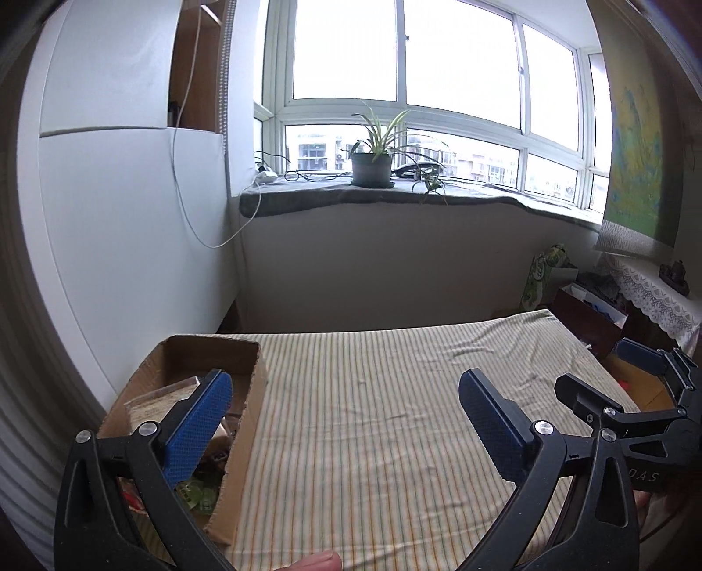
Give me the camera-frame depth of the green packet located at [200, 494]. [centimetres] 18.9cm, roughly.
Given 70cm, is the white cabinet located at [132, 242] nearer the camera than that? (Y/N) Y
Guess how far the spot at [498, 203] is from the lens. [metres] 0.775m or so.
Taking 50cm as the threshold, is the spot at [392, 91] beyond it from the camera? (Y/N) Y
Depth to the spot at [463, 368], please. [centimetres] The depth is 38.1cm.
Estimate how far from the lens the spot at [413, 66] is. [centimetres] It's 112.7cm away.
